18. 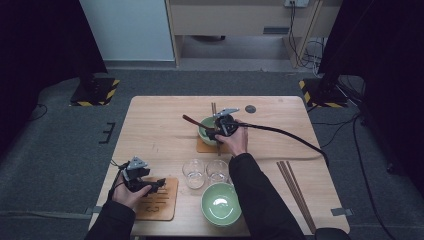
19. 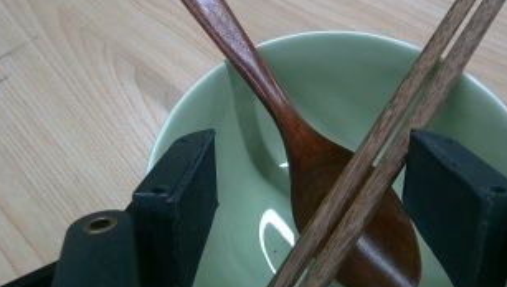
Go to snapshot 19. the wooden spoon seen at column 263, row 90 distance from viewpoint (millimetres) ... 130
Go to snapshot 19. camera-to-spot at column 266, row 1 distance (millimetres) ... 254
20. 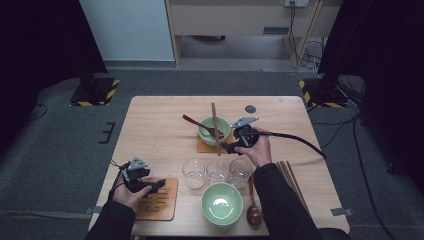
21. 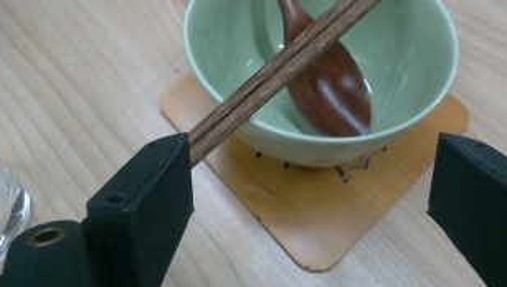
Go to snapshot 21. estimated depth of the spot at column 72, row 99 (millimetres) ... 226
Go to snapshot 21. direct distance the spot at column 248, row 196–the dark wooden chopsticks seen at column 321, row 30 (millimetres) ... 91
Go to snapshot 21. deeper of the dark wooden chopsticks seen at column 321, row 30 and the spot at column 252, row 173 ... spot at column 252, row 173
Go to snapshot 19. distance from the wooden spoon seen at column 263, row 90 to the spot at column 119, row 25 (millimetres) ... 170
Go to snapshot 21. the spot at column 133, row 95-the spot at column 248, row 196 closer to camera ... spot at column 248, row 196
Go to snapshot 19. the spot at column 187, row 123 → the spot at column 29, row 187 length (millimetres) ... 119
